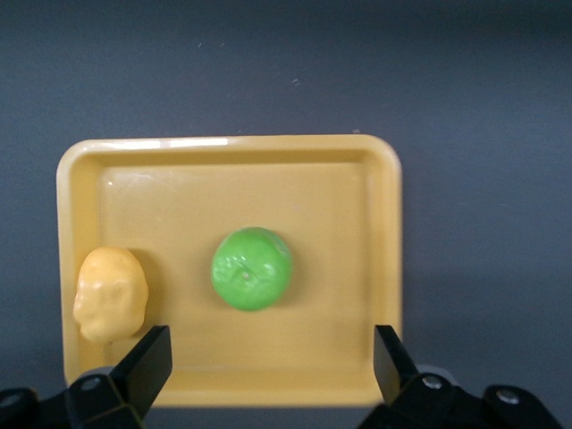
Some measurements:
(1) Can you tell me which is farther away, the apple or the tray?
Solution: The tray.
(2) In this image, is the apple narrower than 5.4 cm?
Solution: No.
